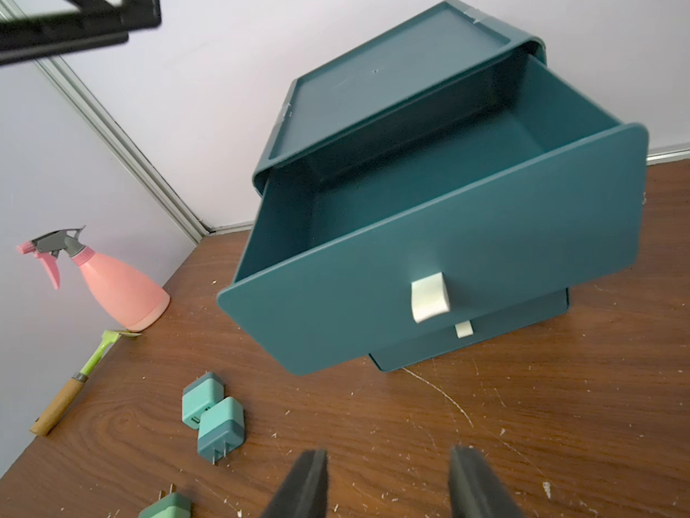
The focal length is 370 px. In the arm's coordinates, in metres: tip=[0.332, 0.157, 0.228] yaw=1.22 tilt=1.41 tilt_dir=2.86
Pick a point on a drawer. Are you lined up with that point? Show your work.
Drawer: at (493, 191)
Spot straight below the gripper: below the image
Gap right in the image ≈ 0.057 m
Gap up in the image ≈ 0.089 m
Image right, in the arm's axes = (cos(yaw), sin(yaw)) = (cos(1.22), sin(1.22)) = (0.344, 0.939)
Image up, in the arm's axes = (-sin(yaw), cos(yaw)) = (-0.939, 0.344)
Move = gap right · image right + gap up · image up = 0.057 · (0.344, 0.939) + 0.089 · (-0.939, 0.344) = (-0.064, 0.084) m
Target = tip + move = (0.332, 0.157) + (-0.064, 0.084) = (0.268, 0.241) m
Distance to move = √((-0.064)² + 0.084²) = 0.106 m
Lined up (within 0.02 m)? 0.106 ≥ 0.02, so no
